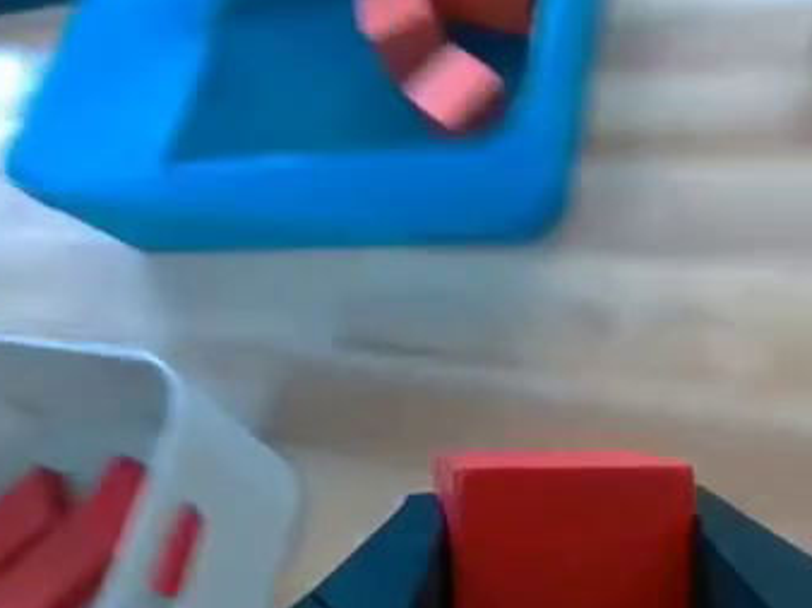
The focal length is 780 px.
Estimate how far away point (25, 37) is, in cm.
52.7
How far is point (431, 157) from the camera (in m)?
0.27
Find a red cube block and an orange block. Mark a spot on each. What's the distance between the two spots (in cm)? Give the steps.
Red cube block: pixel (46, 585), depth ~ 31.0 cm
Orange block: pixel (452, 87), depth ~ 33.1 cm
Gap across the image ~ 26.3 cm
Depth gap = 33.1 - 31.0 = 2.1 cm
Distance = sqrt(gap across the image**2 + depth gap**2) = sqrt(26.3**2 + 2.1**2) = 26.4 cm
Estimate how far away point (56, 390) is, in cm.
32.7
